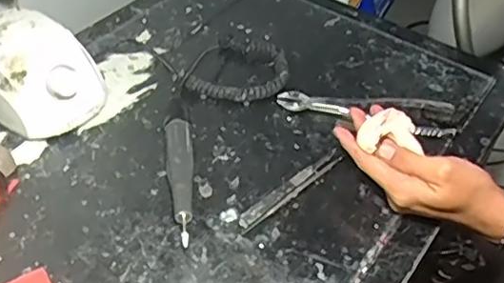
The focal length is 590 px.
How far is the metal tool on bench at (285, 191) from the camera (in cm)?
58.1
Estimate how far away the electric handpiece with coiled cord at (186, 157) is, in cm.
63.6
